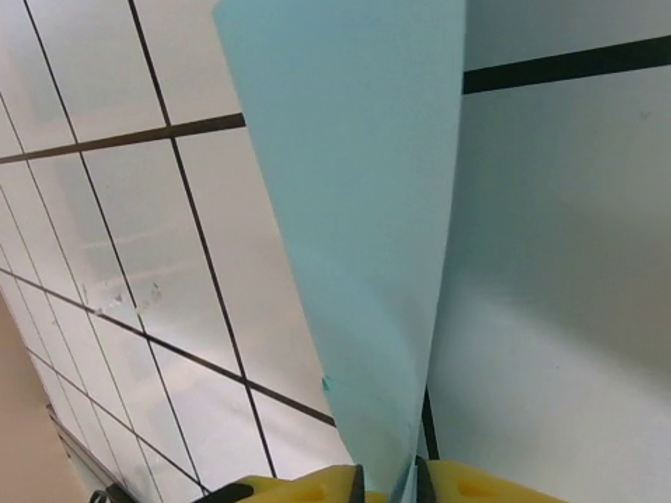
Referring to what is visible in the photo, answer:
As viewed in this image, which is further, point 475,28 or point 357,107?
point 357,107

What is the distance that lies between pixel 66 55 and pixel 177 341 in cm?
13.3

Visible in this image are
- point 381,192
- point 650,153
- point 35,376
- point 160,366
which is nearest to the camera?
point 650,153

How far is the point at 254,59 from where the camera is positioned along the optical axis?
0.483 ft

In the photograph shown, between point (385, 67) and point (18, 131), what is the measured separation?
300 mm

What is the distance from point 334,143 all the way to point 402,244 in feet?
0.099

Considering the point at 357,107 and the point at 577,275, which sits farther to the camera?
the point at 357,107

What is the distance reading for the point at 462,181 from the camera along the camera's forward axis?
4.40 inches

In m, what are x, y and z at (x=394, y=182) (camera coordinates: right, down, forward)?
(0.014, -0.016, 0.129)

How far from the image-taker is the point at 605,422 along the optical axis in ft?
0.342

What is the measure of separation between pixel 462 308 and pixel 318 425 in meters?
0.092

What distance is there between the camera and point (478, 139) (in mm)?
106

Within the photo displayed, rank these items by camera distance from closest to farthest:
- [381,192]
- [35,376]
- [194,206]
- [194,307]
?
[381,192], [194,206], [194,307], [35,376]

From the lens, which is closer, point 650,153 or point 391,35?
point 650,153

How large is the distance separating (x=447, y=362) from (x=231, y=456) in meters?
0.175

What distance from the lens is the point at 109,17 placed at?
0.203m

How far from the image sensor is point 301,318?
177 mm

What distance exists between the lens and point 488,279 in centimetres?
11.5

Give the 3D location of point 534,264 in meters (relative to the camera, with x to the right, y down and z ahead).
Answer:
(0.039, 0.002, 0.105)

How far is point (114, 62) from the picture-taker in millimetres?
213

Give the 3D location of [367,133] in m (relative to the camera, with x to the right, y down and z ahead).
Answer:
(0.008, -0.027, 0.129)

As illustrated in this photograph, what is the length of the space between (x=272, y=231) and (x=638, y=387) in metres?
0.110

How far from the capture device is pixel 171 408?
31.5 cm
